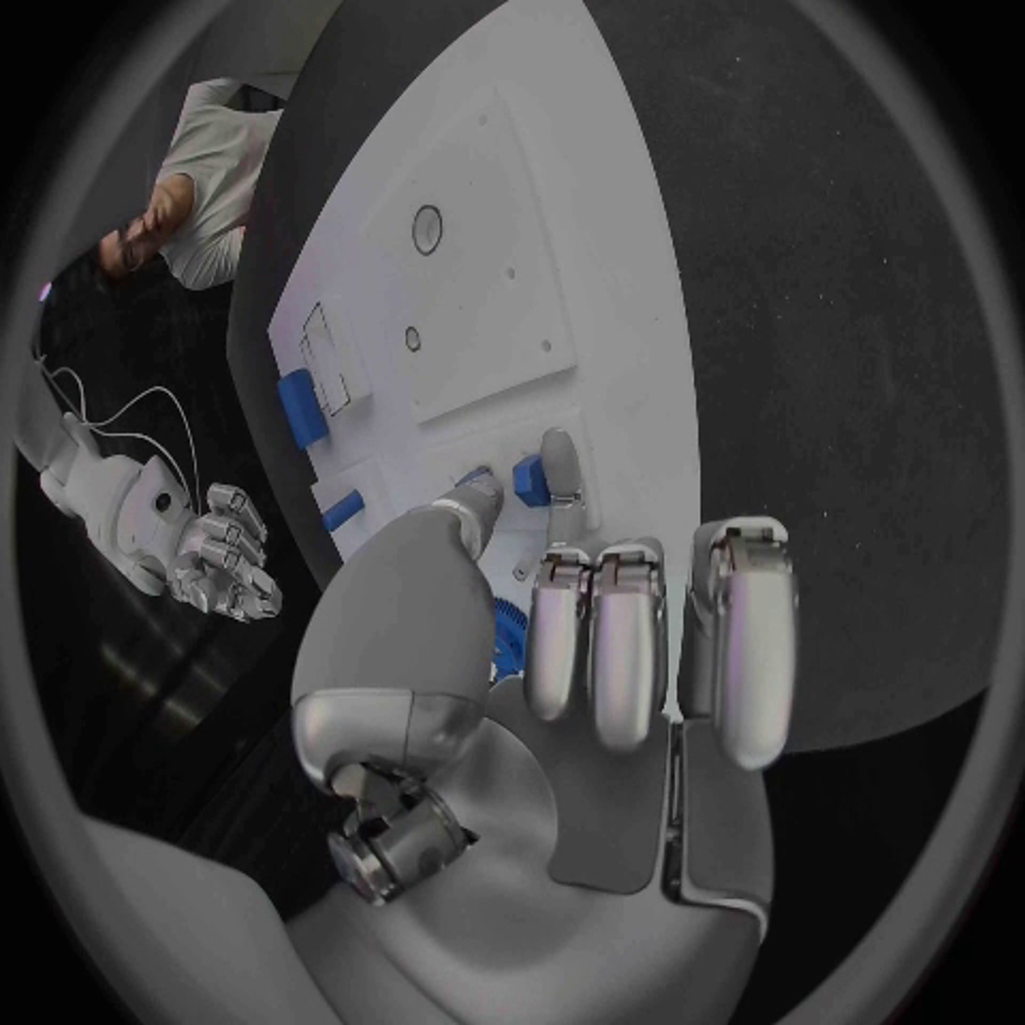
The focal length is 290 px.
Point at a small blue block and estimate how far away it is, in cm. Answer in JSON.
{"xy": [297, 393], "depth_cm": 20.7}
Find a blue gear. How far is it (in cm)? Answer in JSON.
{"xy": [511, 624], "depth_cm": 20.8}
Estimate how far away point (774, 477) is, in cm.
9.8
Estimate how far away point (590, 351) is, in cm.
11.4
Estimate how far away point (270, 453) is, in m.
0.384
